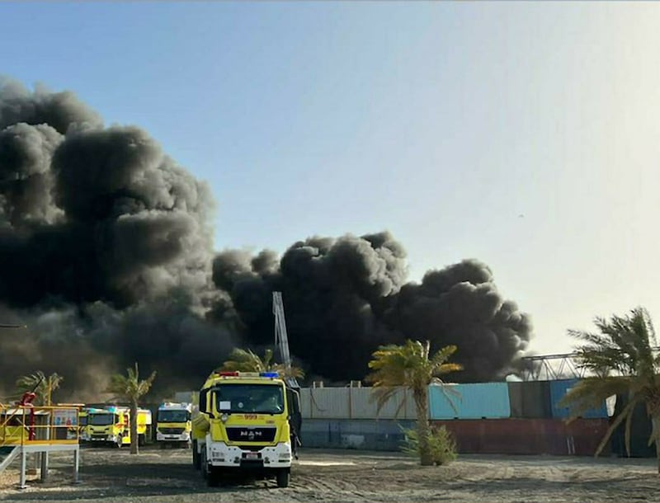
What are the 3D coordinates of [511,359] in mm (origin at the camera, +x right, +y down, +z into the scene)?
(18769, 11159, 74688)

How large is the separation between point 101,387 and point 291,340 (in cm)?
2062

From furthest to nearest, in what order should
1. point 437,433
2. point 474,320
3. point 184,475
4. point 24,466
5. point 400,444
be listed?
point 474,320, point 400,444, point 437,433, point 184,475, point 24,466

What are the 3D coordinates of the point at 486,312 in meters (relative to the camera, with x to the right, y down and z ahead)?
(15.93, 6.18, 73.44)

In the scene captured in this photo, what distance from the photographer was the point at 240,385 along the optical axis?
17922 mm

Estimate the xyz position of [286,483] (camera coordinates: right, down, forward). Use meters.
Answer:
(-1.07, 5.74, 17.80)

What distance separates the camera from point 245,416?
17.3 m

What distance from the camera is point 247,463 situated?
16938 mm

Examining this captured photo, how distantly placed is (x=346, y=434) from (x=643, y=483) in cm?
2453

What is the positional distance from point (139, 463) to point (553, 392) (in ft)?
69.2

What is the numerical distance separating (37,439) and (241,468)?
5.58 meters

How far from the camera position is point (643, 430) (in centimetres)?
3023

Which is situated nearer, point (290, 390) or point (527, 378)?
point (290, 390)

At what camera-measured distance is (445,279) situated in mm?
79062

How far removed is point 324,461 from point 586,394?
12326mm

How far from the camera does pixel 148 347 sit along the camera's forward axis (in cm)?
7175

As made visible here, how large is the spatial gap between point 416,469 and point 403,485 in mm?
5122

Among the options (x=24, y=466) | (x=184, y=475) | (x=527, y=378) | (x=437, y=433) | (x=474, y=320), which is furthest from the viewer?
(x=474, y=320)

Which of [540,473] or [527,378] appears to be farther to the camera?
[527,378]

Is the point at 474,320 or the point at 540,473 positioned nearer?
the point at 540,473

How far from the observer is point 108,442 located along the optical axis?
40156 mm

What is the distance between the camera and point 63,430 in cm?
1914

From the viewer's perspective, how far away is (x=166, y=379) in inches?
2953
